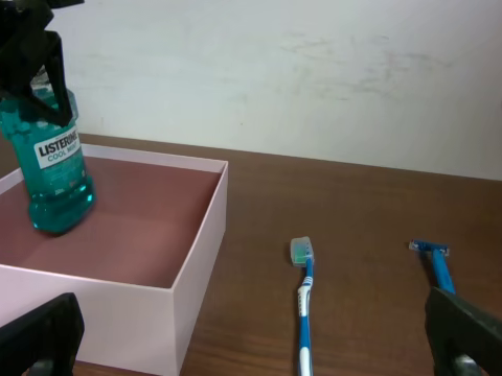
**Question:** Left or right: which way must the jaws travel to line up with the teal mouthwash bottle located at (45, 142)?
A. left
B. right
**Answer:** A

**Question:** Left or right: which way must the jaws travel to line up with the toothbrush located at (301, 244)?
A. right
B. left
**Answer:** A

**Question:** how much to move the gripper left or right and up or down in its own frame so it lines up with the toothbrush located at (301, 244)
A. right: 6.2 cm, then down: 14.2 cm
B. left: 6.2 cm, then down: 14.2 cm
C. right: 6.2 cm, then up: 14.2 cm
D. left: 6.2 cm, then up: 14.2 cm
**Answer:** A

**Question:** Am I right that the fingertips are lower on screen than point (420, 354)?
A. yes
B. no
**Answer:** B

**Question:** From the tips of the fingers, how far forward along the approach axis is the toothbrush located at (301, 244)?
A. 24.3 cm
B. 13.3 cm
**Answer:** A

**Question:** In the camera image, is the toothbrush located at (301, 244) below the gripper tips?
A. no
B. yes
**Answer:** A

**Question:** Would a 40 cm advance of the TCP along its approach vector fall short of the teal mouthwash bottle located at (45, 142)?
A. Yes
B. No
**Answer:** B

